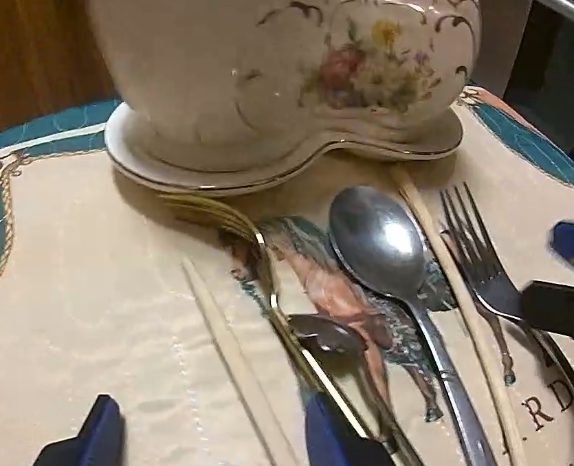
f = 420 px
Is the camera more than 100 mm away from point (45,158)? yes
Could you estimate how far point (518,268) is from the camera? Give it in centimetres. roughly 17.7 cm
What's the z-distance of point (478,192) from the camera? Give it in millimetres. roughly 212 mm
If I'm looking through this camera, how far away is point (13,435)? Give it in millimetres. roughly 100 mm
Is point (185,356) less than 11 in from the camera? yes
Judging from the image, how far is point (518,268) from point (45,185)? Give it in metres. roughly 0.226 m
